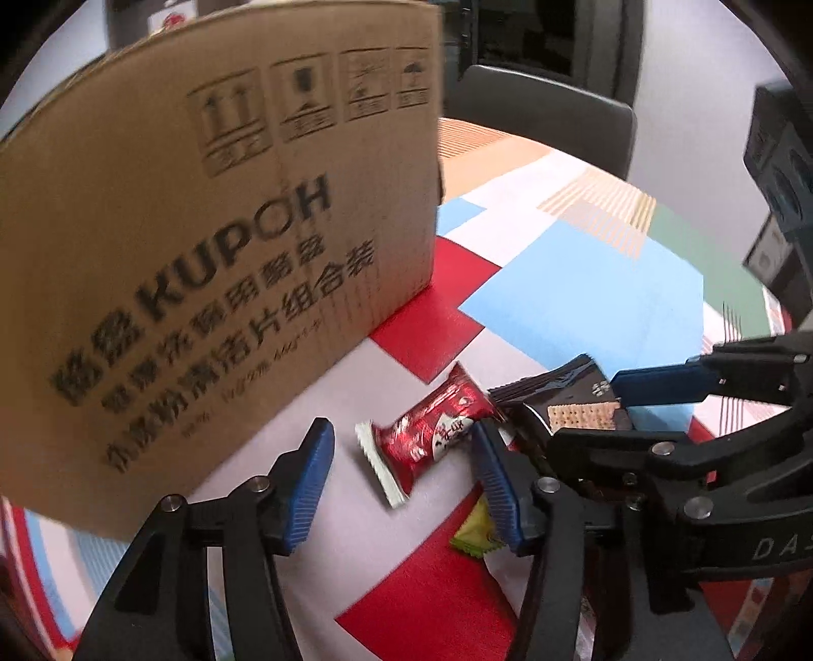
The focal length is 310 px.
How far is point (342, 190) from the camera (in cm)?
9.1
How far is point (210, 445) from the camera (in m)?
0.109
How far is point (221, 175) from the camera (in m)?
0.059
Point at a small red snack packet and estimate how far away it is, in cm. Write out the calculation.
Location: (399, 450)
Edges: (373, 468), (488, 397)
Size in pixels = sqrt((488 - 373)**2 + (468 - 397)**2) = 135 px
True size ~ 5.4 cm
Depth = focal length * true size / size in pixels = 310 * 5.4 / 135 = 12.4 cm
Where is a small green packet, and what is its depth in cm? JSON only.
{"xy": [475, 538], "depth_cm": 9.8}
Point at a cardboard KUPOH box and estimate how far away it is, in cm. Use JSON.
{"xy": [218, 207], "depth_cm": 6.3}
